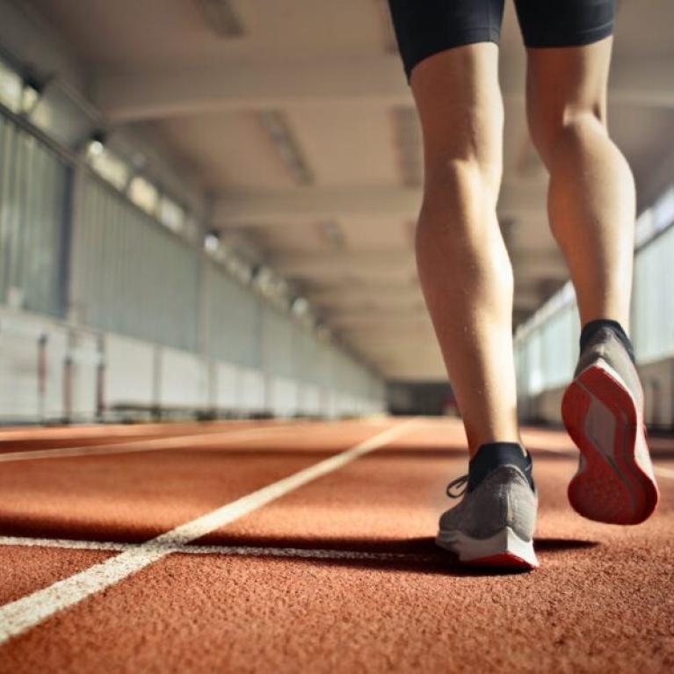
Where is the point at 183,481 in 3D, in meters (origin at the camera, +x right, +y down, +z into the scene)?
(-0.53, 0.50, 2.45)

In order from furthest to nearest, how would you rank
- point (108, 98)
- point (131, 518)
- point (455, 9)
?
point (108, 98) > point (131, 518) > point (455, 9)

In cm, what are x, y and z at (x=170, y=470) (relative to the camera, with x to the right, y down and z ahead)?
(-68, 55, 294)

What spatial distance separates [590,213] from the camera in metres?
1.38

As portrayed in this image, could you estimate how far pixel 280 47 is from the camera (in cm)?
1045

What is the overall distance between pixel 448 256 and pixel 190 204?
51.1ft

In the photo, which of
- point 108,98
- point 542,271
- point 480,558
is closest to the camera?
point 480,558

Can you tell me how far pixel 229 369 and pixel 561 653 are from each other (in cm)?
1949

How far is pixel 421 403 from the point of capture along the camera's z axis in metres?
62.8

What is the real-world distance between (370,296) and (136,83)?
1690 cm

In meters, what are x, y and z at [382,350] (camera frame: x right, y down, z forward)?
(2.89, 0.83, 45.31)

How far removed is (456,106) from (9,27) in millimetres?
9899

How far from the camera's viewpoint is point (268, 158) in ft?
48.9

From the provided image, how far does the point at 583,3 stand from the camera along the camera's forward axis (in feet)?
4.55

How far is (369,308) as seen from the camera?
103ft

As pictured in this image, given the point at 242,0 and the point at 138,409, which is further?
the point at 138,409

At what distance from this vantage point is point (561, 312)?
26.6 metres

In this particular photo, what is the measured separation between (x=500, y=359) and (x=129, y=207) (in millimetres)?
13232

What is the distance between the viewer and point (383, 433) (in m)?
9.51

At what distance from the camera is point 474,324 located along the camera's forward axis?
3.97 feet

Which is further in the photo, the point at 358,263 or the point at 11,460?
the point at 358,263

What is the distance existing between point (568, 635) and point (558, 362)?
92.1 ft

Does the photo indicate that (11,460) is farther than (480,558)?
Yes
